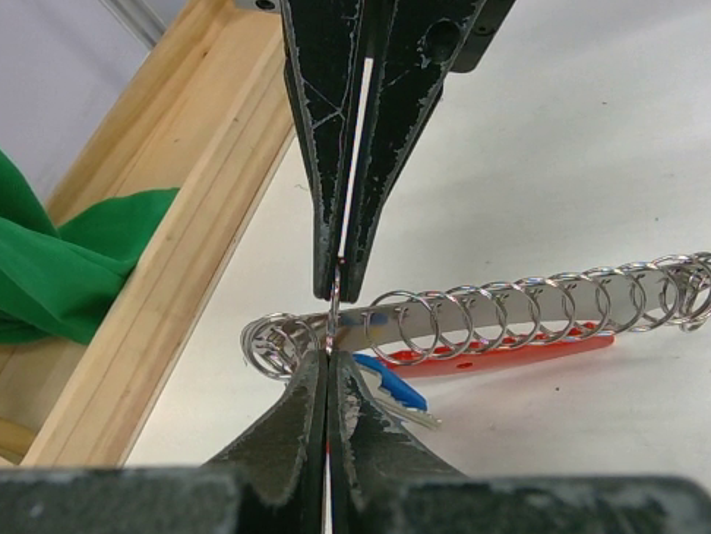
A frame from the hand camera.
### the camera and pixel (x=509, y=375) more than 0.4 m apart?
No.

